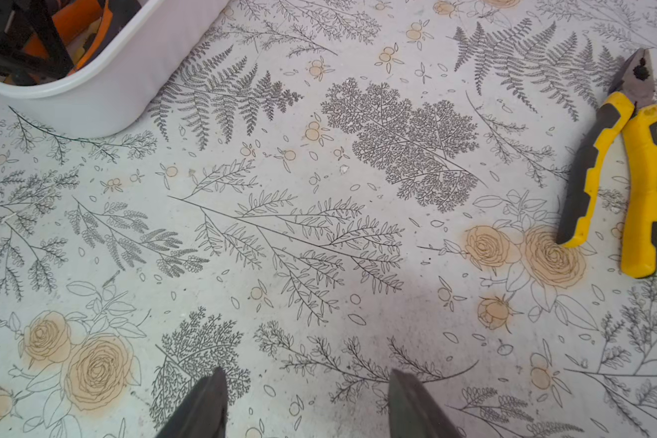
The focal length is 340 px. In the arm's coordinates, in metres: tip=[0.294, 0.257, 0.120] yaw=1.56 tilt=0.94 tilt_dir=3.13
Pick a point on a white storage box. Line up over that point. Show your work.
White storage box: pixel (89, 103)
Spot straight below the gripper: (306, 394)
Error right in the picture ≈ -0.142 m
Error up in the picture ≈ 0.157 m
Picture right, in the arm's axes = (cos(yaw), sin(yaw)) = (cos(1.56), sin(1.56)) = (0.011, 1.000)
Picture up, in the arm's axes = (-sin(yaw), cos(yaw)) = (-1.000, 0.011)
Move = error right * picture right + error up * picture up = -0.142 * (0.011, 1.000) + 0.157 * (-1.000, 0.011) = (-0.159, -0.140) m
Target = tip + move = (0.294, 0.257) + (-0.159, -0.140) = (0.135, 0.117) m
Distance to move = sqrt((-0.159)^2 + (-0.140)^2) = 0.212 m
Lined up to begin with (within 0.02 m)? 0.212 >= 0.02, so no
